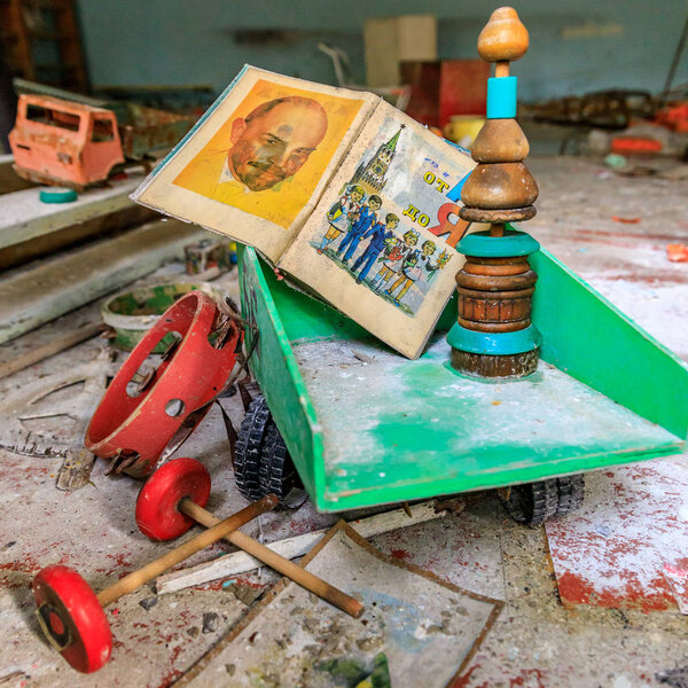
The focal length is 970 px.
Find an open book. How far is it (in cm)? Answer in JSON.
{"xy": [327, 197], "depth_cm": 75.7}
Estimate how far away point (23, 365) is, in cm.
101.6
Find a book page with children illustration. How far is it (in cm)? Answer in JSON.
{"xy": [387, 231], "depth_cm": 76.6}
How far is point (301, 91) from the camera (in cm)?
80.1
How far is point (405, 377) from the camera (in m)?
0.720
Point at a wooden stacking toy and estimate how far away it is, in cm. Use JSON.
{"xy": [499, 248], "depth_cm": 68.8}
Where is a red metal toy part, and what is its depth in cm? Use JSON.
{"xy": [165, 388], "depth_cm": 74.9}
